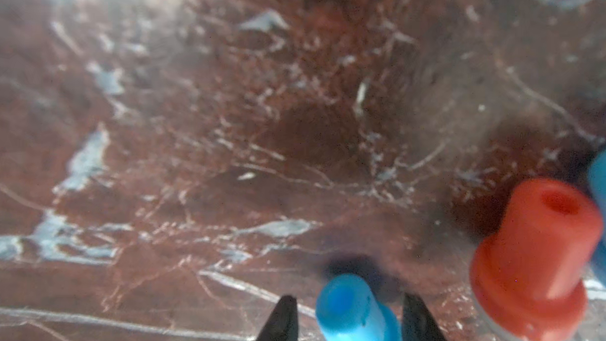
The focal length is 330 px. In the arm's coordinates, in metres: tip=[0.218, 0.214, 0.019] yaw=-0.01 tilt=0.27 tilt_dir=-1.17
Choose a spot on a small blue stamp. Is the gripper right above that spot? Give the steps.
Small blue stamp: at (357, 336)
Where the gripper would land: (351, 311)
Offset right in the picture ≈ 0.002 m
Offset up in the picture ≈ -0.003 m
Picture right, in the arm's axes = (cos(yaw), sin(yaw)) = (cos(-0.01), sin(-0.01)) = (1.000, -0.010)
Picture up, in the arm's axes = (-sin(yaw), cos(yaw)) = (0.010, 1.000)
Move = offset right * picture right + offset up * picture up = 0.002 * (1.000, -0.010) + (-0.003) * (0.010, 1.000) = (0.002, -0.003) m
Goal = tip + move = (0.218, 0.214) + (0.002, -0.003) = (0.220, 0.211) m
Length of the move = sqrt(0.002^2 + (-0.003)^2) = 0.004 m
Lined up (within 0.02 m)? 0.004 < 0.02, so yes
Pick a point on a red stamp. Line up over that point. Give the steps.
Red stamp: at (535, 262)
Where the gripper would land: (351, 311)
Offset right in the picture ≈ 0.040 m
Offset up in the picture ≈ 0.030 m
Picture right, in the arm's axes = (cos(yaw), sin(yaw)) = (cos(-0.01), sin(-0.01)) = (1.000, -0.010)
Picture up, in the arm's axes = (-sin(yaw), cos(yaw)) = (0.010, 1.000)
Move = offset right * picture right + offset up * picture up = 0.040 * (1.000, -0.010) + 0.030 * (0.010, 1.000) = (0.040, 0.030) m
Goal = tip + move = (0.218, 0.214) + (0.040, 0.030) = (0.258, 0.244) m
Length of the move = sqrt(0.040^2 + 0.030^2) = 0.050 m
Lined up before the move (within 0.02 m)? 0.050 >= 0.02, so no
